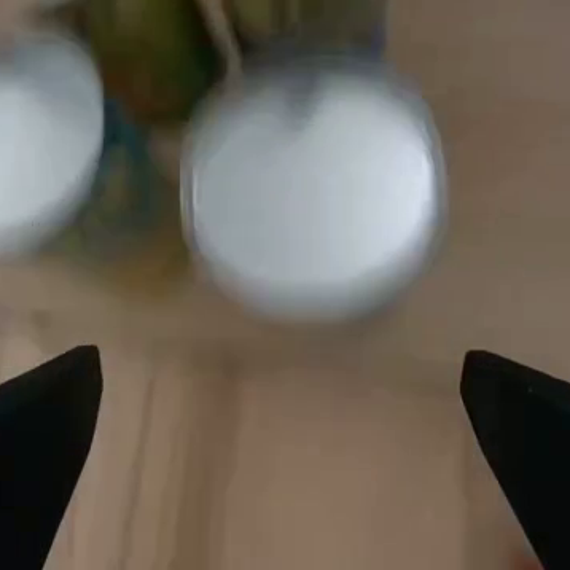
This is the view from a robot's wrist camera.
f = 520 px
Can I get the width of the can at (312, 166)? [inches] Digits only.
3
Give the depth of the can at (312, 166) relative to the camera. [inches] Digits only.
5
